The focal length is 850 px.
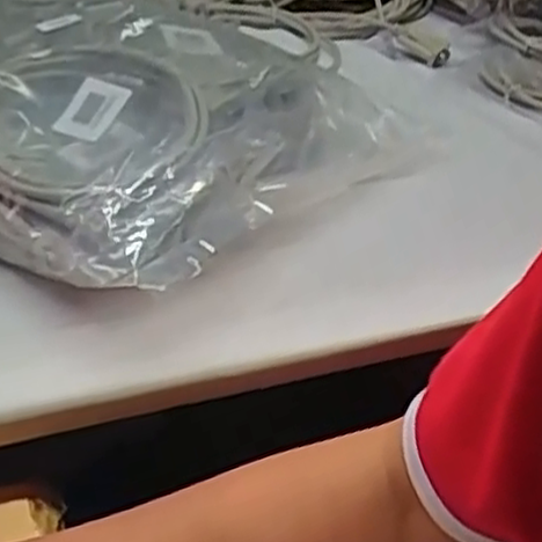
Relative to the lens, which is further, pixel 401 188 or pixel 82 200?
pixel 401 188

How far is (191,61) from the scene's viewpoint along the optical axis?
0.539m

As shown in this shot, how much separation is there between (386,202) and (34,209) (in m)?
0.224

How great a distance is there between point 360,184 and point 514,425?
29.2 cm

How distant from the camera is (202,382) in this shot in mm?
391

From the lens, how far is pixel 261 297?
1.447ft

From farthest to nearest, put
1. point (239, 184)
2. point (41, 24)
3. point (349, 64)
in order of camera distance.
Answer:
1. point (349, 64)
2. point (41, 24)
3. point (239, 184)

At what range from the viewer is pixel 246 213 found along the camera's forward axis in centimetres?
45.0

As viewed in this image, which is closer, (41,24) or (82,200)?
(82,200)

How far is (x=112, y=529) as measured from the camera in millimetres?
308

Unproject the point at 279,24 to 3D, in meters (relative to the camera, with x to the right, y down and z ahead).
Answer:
(0.008, -0.223, 0.775)

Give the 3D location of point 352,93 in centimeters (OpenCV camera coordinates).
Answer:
(5.7, -12.4, 59.5)

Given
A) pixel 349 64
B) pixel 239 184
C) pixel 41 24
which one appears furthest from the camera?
pixel 349 64

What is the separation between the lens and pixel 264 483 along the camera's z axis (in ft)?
1.060

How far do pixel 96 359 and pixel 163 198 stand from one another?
0.084 m

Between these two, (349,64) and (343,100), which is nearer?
(343,100)

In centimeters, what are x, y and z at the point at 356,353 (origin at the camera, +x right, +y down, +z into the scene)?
(4.2, 4.1, 41.8)

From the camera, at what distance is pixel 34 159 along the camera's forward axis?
43.7cm

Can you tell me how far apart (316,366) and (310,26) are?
44.8cm

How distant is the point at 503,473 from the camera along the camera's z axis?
272 mm

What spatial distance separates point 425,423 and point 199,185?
0.184 meters

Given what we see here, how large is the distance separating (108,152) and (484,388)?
25.7 cm

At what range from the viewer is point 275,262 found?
0.467 meters
